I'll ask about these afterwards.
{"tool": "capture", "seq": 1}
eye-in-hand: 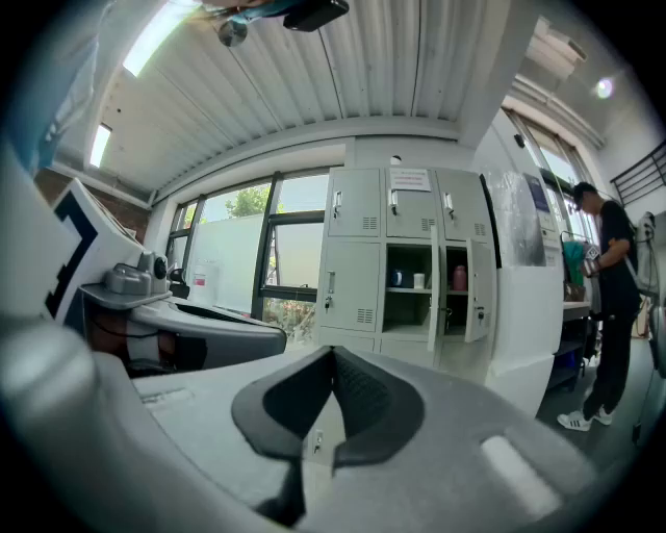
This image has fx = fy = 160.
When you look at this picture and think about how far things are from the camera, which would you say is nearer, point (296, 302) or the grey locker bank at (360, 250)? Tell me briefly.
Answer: The grey locker bank at (360, 250), by the look of it.
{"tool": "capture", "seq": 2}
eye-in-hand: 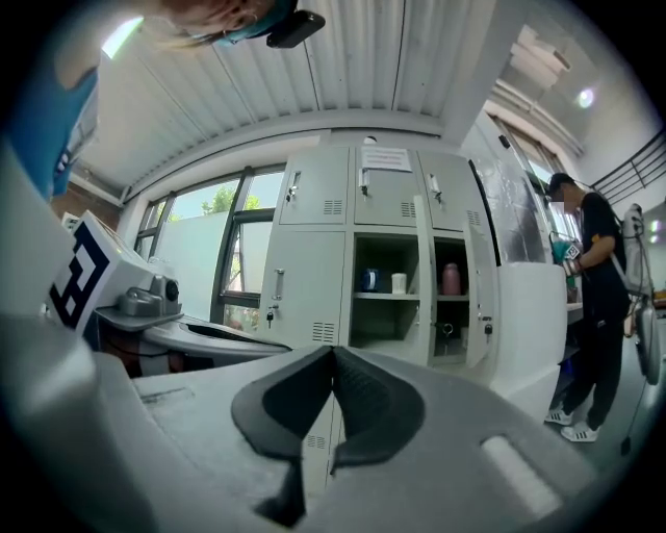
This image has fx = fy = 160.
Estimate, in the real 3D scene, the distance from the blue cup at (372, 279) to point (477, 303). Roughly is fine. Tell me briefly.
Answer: I'd say 0.34 metres.
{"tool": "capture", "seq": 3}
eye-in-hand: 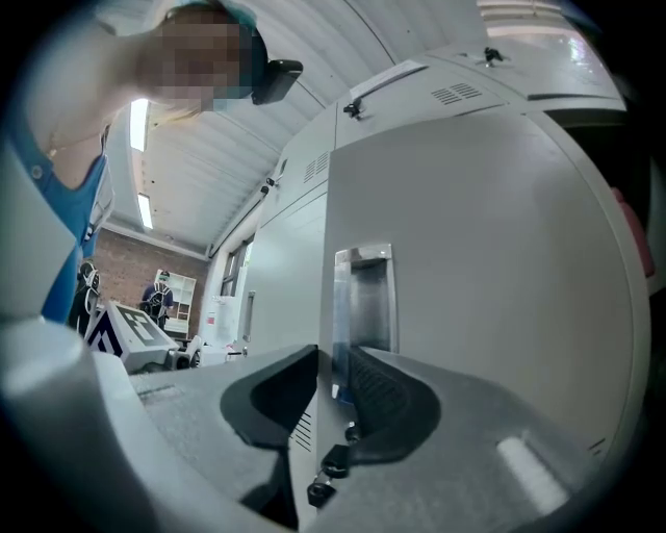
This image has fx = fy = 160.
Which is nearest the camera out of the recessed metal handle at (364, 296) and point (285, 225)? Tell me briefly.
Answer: Going with the recessed metal handle at (364, 296).
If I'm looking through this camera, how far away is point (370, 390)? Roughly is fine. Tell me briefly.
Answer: Maybe 0.07 metres.
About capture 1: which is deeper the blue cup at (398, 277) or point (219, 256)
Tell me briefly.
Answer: My answer is point (219, 256).
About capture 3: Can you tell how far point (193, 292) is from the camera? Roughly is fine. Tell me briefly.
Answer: 3.29 metres, roughly.
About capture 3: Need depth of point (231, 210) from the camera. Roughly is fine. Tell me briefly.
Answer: The camera is 2.57 metres from point (231, 210).
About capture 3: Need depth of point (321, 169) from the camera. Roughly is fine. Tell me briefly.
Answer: That's 0.29 metres.
